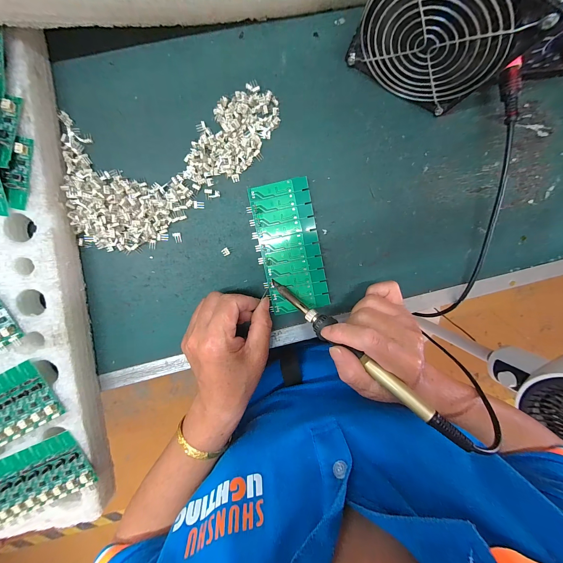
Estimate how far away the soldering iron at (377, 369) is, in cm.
22.6
